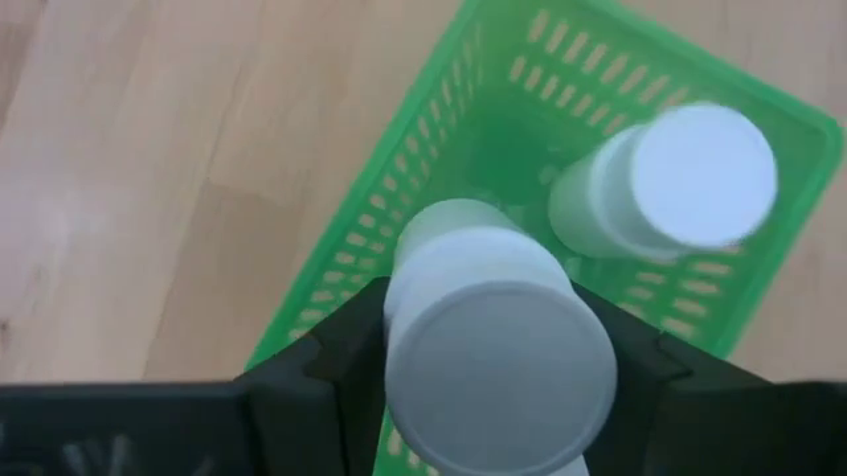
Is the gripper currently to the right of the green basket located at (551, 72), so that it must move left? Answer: no
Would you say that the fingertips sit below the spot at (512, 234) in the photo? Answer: Yes.
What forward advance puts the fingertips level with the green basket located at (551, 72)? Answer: About 0.069 m.
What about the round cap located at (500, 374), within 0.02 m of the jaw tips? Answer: no
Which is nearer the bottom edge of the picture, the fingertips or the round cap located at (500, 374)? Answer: The round cap located at (500, 374).
